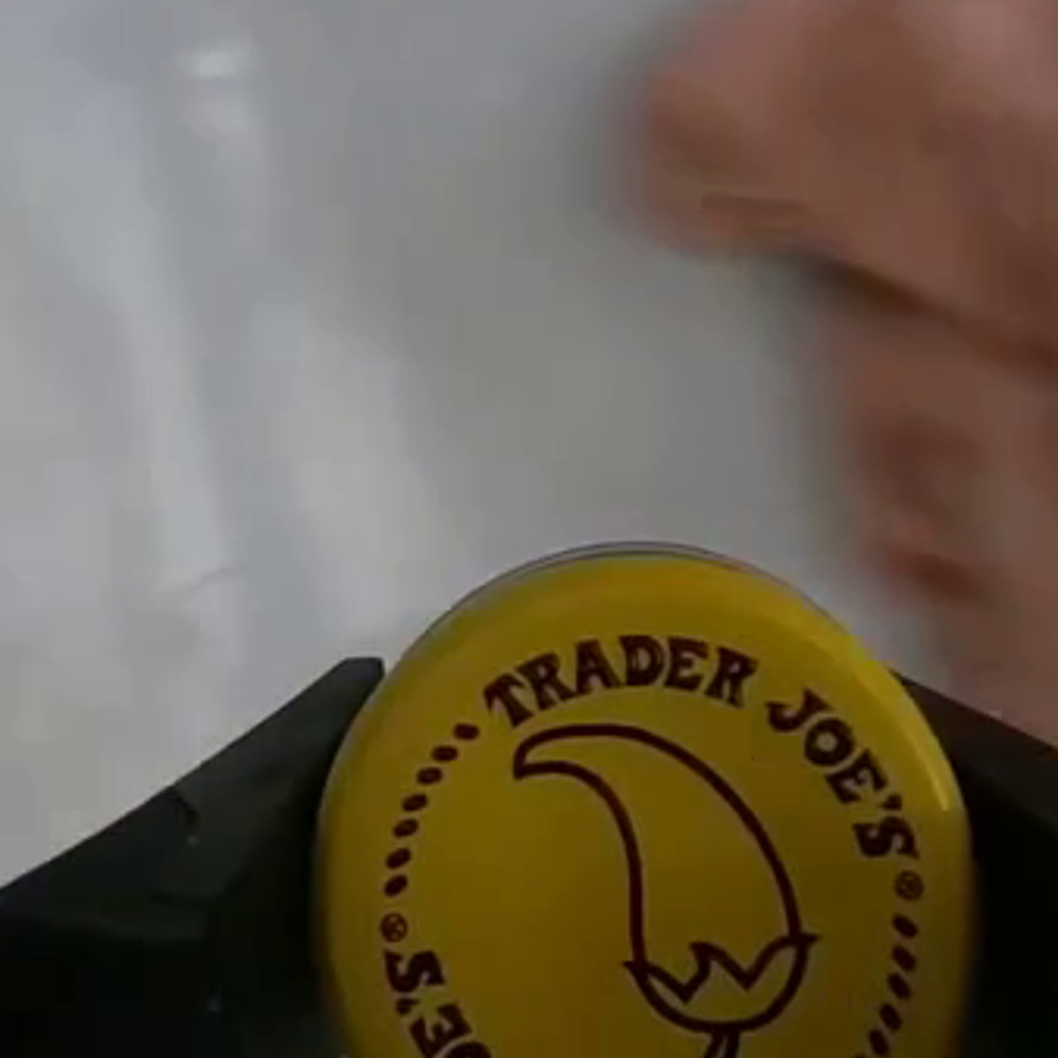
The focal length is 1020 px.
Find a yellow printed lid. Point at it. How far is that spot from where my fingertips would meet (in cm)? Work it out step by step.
Where the fingertips would meet: pixel (622, 699), depth ≈ 10.9 cm
Yellow printed lid: pixel (643, 884), depth ≈ 7.1 cm
Ahead = object depth - fingertip depth = 7.1 - 10.9 = -3.8 cm
Right of the fingertips ≈ -0.2 cm
Down from the fingertips ≈ 0.7 cm
Straight-line distance = √(ahead² + right² + down²) = √((-3.8)² + (-0.2)² + 0.7²) = 3.9 cm
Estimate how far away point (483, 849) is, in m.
0.072
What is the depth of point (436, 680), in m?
0.073
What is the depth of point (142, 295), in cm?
26.8
